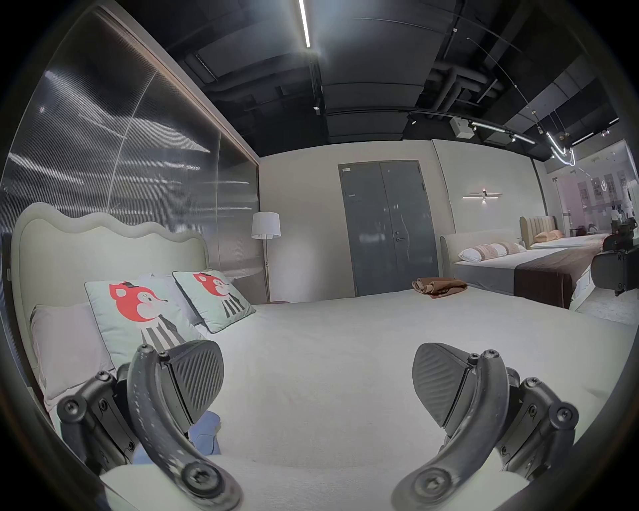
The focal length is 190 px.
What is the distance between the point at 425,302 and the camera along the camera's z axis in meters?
0.87

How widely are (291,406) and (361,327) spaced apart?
472mm

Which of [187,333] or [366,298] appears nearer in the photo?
[187,333]

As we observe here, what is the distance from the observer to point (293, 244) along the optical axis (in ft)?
9.63

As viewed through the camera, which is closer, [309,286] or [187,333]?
[187,333]

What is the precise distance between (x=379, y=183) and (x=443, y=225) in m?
1.29

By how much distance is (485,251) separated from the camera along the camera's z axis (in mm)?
2112

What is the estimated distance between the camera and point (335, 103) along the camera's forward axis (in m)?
1.98

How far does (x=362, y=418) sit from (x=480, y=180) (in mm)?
4204

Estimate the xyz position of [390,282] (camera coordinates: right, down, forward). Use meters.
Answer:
(1.103, 0.437, 2.817)

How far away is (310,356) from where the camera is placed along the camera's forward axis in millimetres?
530

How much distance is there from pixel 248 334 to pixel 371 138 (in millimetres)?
3354

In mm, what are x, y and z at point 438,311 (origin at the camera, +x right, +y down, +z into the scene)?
(527, 249, 712)

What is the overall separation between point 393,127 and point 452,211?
68.42 inches

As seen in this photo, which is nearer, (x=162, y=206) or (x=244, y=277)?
(x=162, y=206)

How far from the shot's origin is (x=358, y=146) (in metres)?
2.88

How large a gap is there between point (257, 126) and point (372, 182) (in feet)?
8.29

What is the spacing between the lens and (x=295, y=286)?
9.543ft

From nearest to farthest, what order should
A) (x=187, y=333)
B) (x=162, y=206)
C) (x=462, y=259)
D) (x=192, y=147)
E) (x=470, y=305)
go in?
(x=187, y=333) → (x=470, y=305) → (x=162, y=206) → (x=192, y=147) → (x=462, y=259)

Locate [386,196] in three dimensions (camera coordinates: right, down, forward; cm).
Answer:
(107.4, -94.8, 283.3)

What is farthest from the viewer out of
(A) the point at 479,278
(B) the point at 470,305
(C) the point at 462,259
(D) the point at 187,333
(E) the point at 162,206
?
(C) the point at 462,259

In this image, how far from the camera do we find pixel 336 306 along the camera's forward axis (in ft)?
3.60

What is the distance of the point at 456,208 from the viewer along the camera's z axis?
106.14 inches
